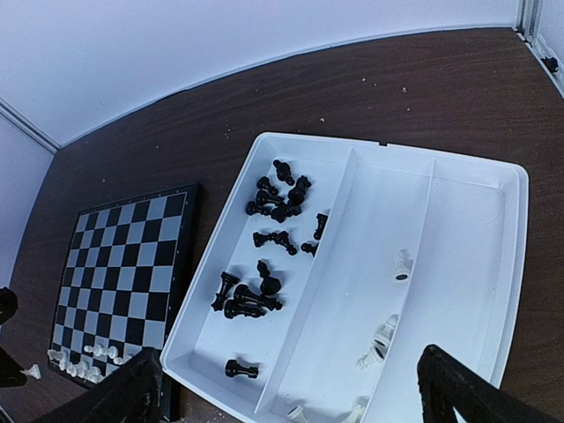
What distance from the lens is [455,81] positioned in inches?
12.42

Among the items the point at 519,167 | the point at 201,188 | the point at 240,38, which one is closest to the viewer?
the point at 519,167

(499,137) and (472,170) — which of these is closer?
(472,170)

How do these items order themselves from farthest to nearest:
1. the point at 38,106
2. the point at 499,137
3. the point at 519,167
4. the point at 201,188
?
the point at 38,106
the point at 201,188
the point at 499,137
the point at 519,167

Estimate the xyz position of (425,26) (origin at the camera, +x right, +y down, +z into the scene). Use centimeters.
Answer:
(22.1, -29.2, 38.2)

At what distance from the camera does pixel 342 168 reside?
310 mm

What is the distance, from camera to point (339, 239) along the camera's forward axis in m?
0.28

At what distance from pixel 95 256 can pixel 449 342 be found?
45.4 centimetres

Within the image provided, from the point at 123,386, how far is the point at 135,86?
62.1 centimetres

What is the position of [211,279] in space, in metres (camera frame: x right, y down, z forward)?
(-0.075, 0.070, 0.287)

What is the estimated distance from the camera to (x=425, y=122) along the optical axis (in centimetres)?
30.5

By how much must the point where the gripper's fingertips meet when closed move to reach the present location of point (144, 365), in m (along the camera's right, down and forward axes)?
(-0.048, -0.004, -0.012)

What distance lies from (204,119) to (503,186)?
415 mm

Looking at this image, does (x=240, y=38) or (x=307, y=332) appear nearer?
(x=307, y=332)

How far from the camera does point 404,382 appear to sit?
201 millimetres

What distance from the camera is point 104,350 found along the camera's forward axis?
296 mm

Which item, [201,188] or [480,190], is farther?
[201,188]

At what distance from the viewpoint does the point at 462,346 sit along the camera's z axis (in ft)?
0.64

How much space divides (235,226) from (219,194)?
70 mm

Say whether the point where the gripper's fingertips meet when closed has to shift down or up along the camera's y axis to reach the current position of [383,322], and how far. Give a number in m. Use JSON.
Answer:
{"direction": "down", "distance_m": 0.040}

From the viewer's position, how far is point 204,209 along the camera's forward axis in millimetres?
359

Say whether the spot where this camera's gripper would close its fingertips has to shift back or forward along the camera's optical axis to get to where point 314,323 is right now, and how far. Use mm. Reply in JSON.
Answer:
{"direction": "forward", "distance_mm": 158}

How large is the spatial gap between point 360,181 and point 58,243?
1.839ft

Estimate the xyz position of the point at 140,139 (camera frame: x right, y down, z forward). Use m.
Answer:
(-0.270, -0.129, 0.496)

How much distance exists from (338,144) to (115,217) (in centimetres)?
33.4

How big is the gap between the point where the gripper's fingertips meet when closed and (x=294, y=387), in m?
0.17

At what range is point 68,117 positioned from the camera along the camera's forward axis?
60.1 cm
